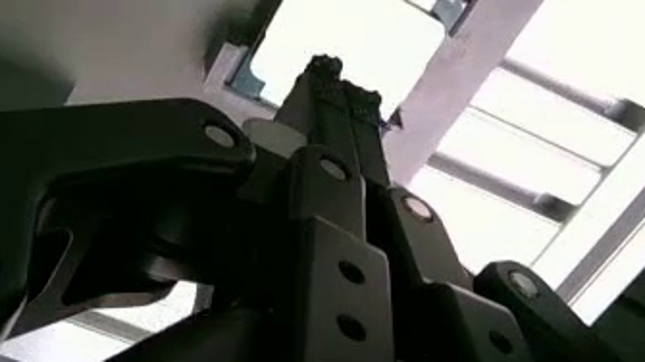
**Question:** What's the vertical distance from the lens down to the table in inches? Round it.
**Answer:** approximately 8 inches

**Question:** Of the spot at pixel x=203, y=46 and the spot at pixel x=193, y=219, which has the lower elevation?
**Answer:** the spot at pixel x=203, y=46

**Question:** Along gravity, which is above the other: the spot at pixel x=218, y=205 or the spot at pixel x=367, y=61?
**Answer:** the spot at pixel x=218, y=205

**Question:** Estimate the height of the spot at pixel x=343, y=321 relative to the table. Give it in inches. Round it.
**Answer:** approximately 6 inches

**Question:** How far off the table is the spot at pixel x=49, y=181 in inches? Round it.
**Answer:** approximately 5 inches

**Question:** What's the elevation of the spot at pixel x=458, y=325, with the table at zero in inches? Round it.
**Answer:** approximately 6 inches

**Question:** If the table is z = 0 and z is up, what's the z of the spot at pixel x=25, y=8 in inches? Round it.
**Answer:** approximately 0 inches

